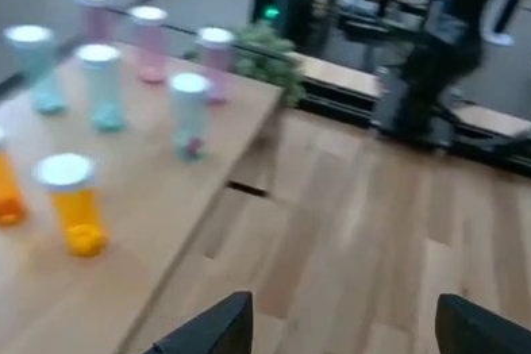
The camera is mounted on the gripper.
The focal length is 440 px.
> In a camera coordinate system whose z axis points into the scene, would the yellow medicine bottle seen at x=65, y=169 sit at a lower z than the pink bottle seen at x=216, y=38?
Yes
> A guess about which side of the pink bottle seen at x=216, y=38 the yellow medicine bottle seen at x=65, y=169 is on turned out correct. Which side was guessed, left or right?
Left
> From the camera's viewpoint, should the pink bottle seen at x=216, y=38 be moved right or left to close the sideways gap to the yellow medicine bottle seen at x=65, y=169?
Left
